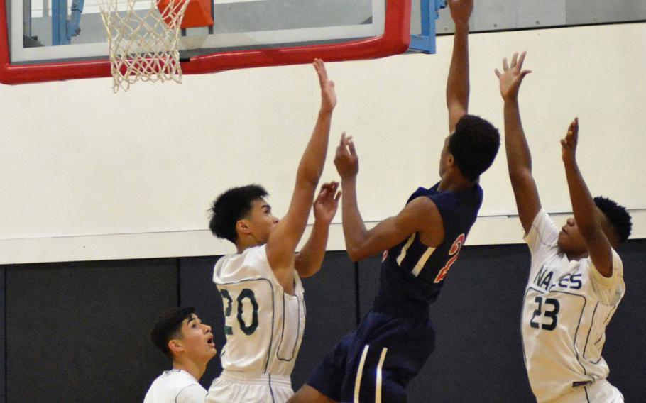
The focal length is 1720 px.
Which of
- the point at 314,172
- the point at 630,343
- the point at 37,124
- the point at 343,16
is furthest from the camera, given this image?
the point at 37,124

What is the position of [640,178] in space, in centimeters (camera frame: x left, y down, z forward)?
(-219, -16, 1187)

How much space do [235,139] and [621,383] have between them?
11.4 feet

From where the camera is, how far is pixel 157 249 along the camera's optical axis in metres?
12.7

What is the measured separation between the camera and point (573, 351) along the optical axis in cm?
794

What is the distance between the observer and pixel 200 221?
12883 millimetres

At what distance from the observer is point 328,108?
7320 mm

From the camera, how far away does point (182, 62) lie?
28.9 ft

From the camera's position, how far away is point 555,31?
40.2ft

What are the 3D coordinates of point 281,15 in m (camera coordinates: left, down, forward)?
(0.21, -0.96, 8.87)

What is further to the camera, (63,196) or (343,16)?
(63,196)

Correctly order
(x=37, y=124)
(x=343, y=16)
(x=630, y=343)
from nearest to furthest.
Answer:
(x=343, y=16) → (x=630, y=343) → (x=37, y=124)

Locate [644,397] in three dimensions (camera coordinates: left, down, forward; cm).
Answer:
(-211, 129, 1133)

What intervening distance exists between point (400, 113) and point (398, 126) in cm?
10

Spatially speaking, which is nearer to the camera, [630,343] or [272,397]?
[272,397]

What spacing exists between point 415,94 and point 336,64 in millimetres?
703

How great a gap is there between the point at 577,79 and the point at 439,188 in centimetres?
469

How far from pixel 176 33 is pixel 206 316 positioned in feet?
13.7

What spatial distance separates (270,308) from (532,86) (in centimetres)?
507

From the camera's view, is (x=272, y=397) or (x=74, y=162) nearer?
(x=272, y=397)

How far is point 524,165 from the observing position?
8.31 meters

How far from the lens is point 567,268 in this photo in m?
8.12

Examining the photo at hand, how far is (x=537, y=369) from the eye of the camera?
8078 mm
